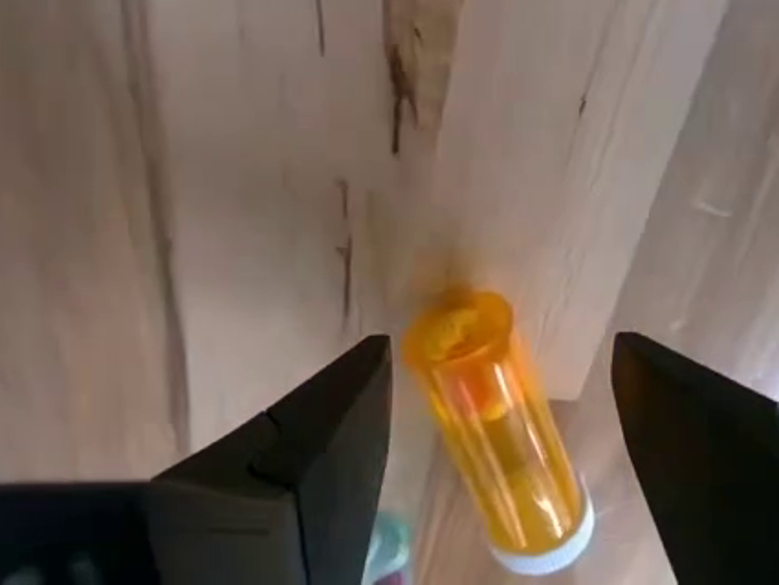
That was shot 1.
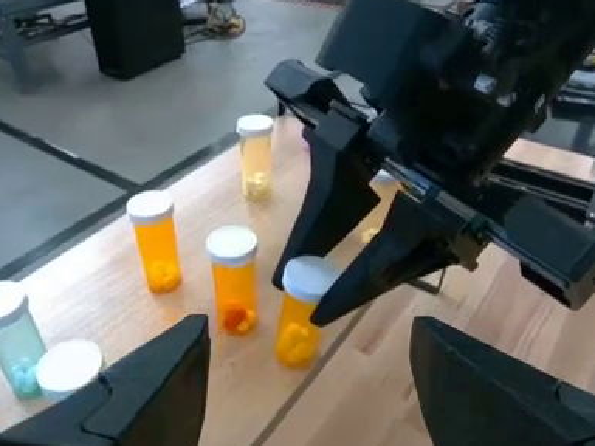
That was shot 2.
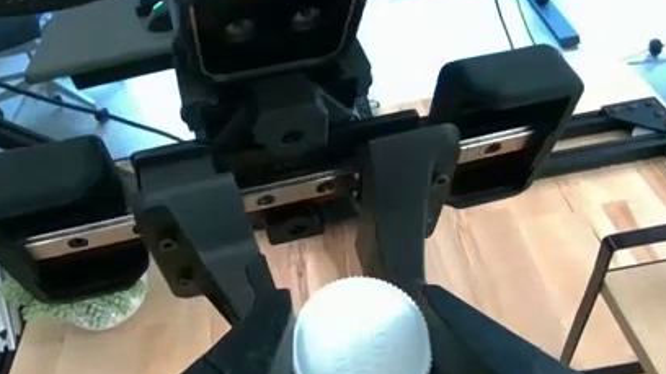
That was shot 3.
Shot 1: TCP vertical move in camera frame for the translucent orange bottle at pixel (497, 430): down
